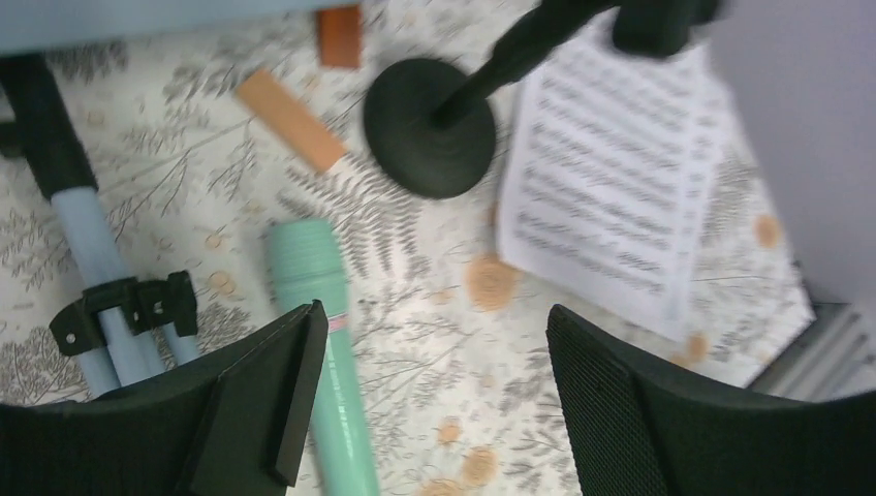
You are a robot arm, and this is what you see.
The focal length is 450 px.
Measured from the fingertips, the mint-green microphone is 14 cm away.
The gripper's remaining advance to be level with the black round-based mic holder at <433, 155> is 18 cm.
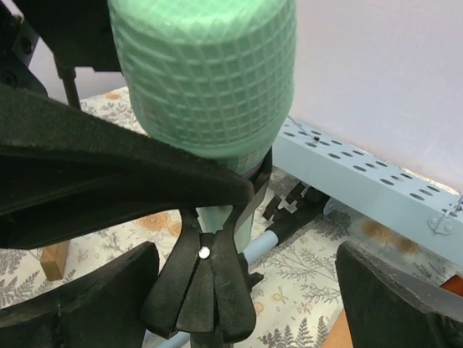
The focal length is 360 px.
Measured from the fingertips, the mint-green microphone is 10 cm away.
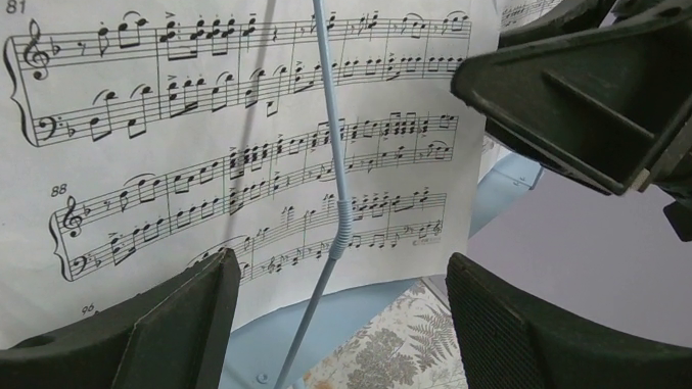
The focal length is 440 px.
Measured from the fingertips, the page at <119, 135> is 8 cm away.
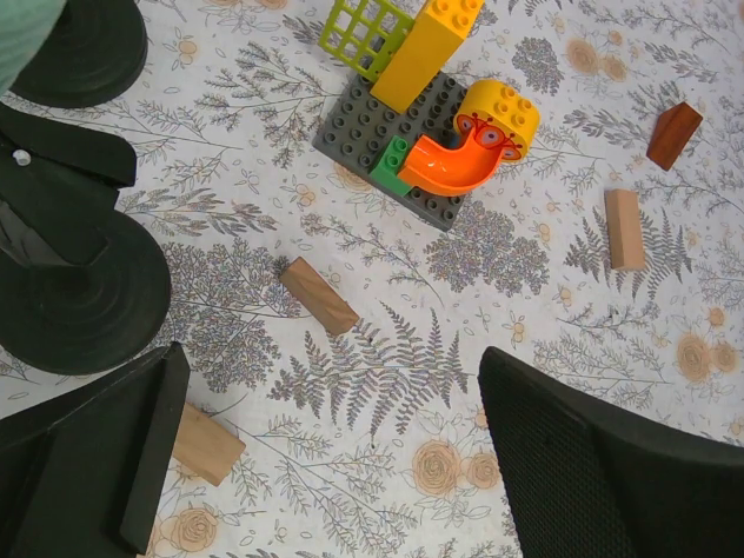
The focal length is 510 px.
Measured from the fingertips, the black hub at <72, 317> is 22 cm away.
